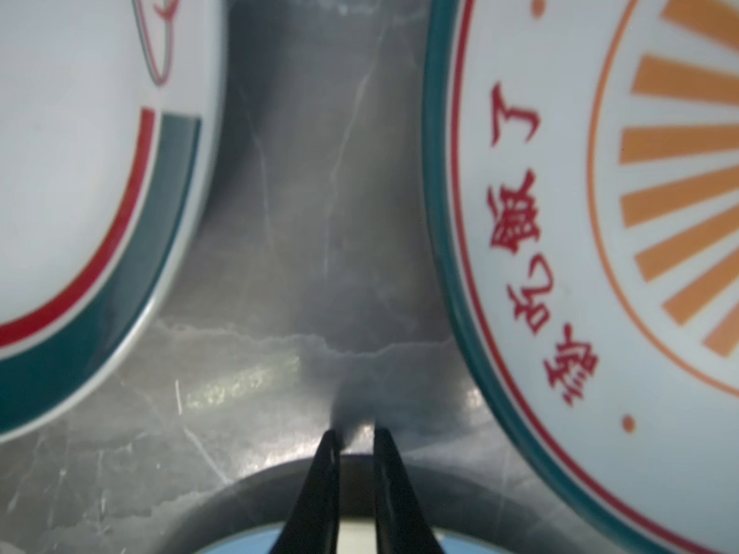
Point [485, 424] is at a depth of ten centimetres.
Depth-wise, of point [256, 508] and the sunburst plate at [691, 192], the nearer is the sunburst plate at [691, 192].
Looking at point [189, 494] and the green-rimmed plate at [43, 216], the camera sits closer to the green-rimmed plate at [43, 216].
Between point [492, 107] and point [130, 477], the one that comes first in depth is point [492, 107].
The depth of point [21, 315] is eight centimetres.
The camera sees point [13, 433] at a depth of seven centimetres.
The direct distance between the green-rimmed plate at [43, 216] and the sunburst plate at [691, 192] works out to sixteen centimetres.
